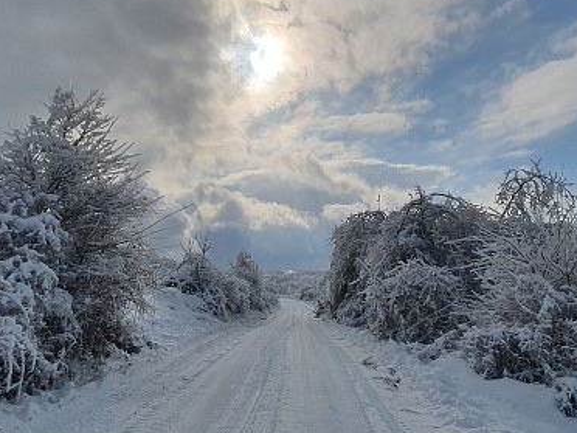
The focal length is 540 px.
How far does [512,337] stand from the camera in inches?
381

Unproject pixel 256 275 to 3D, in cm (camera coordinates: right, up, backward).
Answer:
(-270, -514, -4552)

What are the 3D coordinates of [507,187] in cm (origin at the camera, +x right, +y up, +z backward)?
(647, 83, -1580)

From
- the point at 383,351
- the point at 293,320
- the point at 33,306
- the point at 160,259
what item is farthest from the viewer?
the point at 293,320

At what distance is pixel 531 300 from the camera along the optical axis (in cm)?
947

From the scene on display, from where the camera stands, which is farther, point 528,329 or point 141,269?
point 141,269

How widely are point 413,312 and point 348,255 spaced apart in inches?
434

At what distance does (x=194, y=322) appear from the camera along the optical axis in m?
23.0

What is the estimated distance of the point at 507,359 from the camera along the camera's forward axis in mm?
9883

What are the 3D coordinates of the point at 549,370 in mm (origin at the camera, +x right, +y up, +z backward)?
(4312, -2548, -8661)

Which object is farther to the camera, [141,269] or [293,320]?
[293,320]

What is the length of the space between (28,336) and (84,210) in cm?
340

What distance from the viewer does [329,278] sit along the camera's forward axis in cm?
3107

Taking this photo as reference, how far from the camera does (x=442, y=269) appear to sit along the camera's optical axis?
54.5ft

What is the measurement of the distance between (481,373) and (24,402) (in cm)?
805

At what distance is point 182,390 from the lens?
9249 mm

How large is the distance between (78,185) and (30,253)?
80.2 inches

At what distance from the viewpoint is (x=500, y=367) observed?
392 inches

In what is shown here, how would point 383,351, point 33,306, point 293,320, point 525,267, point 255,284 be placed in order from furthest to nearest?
point 255,284, point 293,320, point 383,351, point 525,267, point 33,306

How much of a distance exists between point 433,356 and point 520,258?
4.76 meters

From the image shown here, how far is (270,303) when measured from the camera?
5195cm

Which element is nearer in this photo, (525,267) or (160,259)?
(525,267)

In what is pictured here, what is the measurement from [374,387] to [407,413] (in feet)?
7.32
